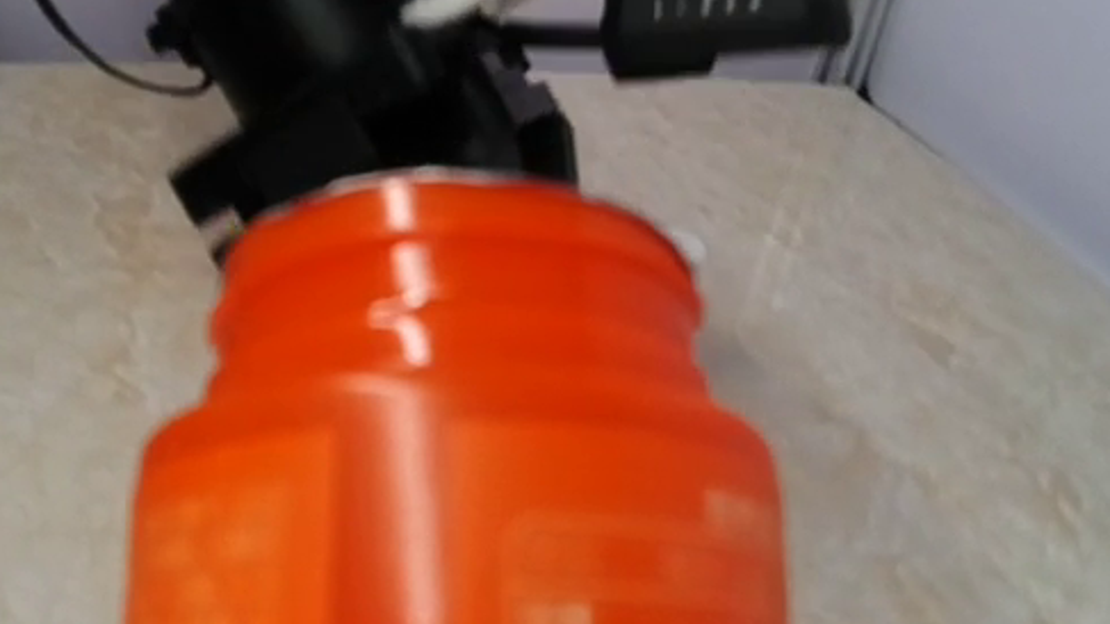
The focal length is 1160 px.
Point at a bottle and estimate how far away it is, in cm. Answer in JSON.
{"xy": [459, 597], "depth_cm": 6.4}
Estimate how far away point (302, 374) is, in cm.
7.5
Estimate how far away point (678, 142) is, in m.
0.727
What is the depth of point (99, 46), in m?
0.729
